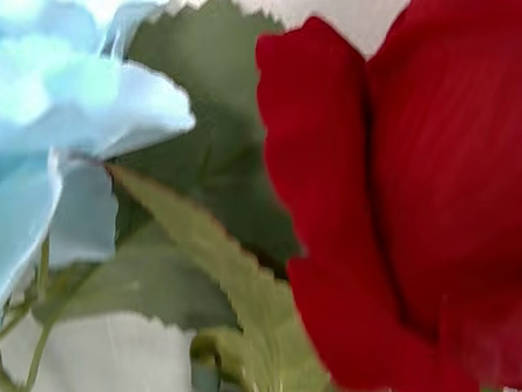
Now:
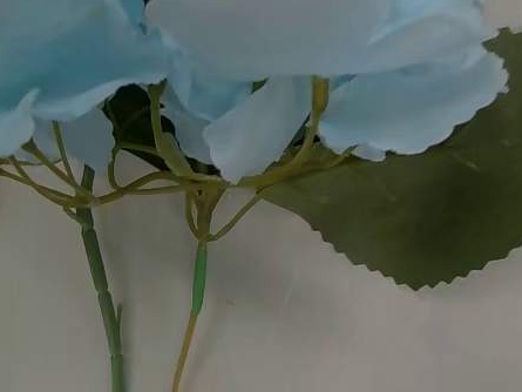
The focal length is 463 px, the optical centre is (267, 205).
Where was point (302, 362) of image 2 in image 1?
out of view
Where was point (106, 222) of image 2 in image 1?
out of view
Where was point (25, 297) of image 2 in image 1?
out of view
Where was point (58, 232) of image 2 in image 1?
out of view
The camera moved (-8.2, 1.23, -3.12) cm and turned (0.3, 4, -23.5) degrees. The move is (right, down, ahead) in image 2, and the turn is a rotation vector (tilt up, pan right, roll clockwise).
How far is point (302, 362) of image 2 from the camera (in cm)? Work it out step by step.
In image 1: out of view, so can't triangulate
Depth by eye ≈ 18.7 cm
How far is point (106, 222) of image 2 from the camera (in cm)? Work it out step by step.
In image 1: out of view, so can't triangulate
Depth by eye ≈ 19.9 cm
